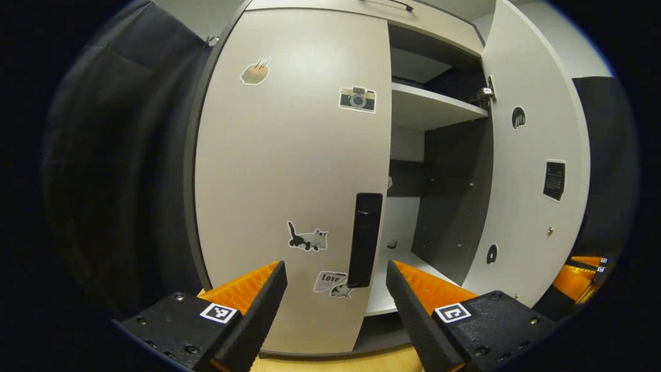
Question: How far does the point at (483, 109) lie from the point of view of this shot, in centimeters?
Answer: 28.1 centimeters

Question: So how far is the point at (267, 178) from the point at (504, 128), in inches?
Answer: 15.1 inches

